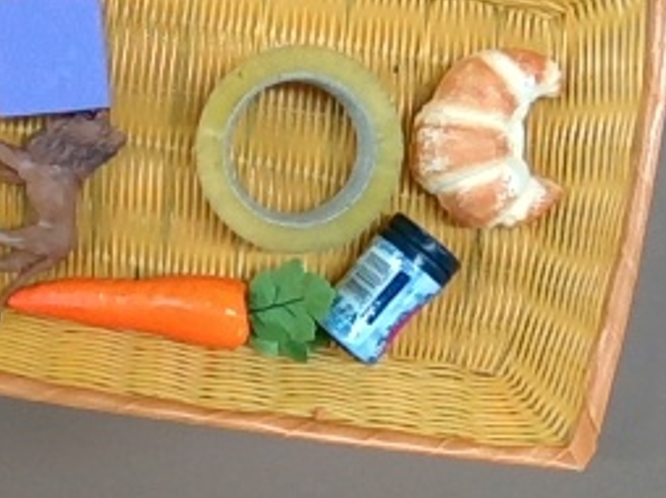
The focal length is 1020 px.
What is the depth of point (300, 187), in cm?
59.3
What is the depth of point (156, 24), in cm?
57.5
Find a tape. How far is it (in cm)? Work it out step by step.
Pixel: (355, 208)
Opposite edges: (195, 150), (402, 150)
Apparent size = 402 - 195 = 207 px
Actual size: about 11.0 cm
Distance = focal length * actual size / apparent size = 1020 * 11.0 / 207 = 54.2 cm
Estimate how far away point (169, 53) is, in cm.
57.8
